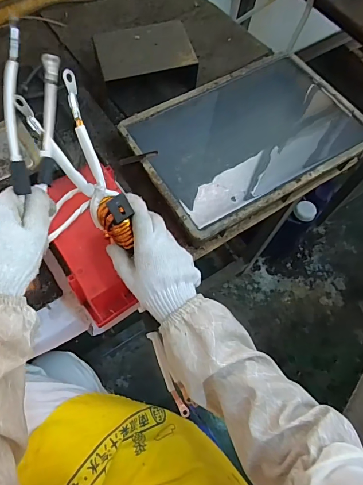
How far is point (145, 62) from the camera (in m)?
0.77
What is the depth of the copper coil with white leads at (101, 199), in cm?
39.8
